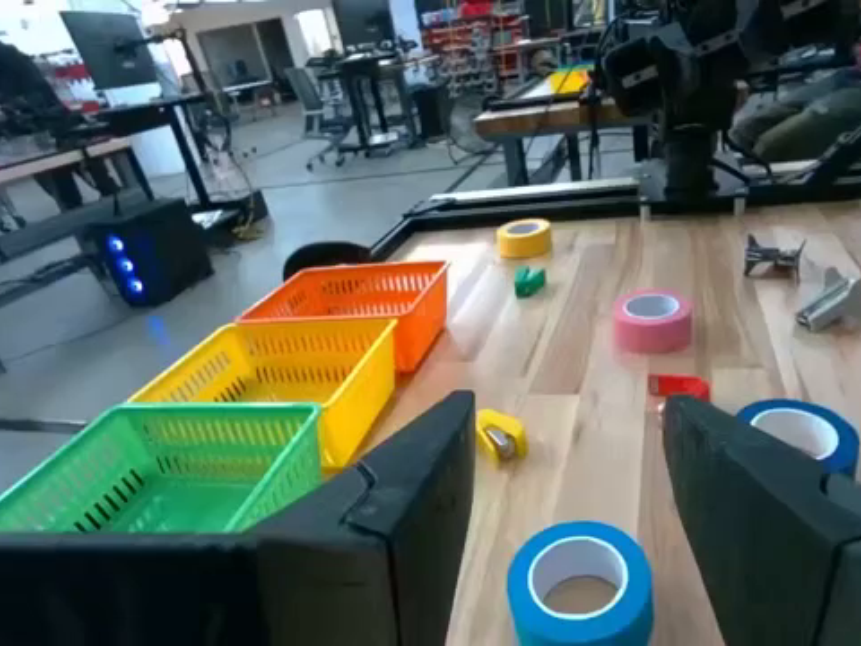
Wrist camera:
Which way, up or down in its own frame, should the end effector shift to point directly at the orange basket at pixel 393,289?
down
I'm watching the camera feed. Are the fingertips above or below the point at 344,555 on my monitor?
above
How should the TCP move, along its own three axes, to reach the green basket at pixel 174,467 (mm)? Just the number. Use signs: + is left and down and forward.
[+233, +156, +222]
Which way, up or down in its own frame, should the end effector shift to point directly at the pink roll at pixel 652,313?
down
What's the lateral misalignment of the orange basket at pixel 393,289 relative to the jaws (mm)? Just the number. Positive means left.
+127
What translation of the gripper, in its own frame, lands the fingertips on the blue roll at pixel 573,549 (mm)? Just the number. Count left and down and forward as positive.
[-14, +129, +116]
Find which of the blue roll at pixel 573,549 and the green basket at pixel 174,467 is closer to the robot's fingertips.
blue roll
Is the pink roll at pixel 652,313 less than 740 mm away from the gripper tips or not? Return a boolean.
true
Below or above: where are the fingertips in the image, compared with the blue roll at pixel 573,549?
above
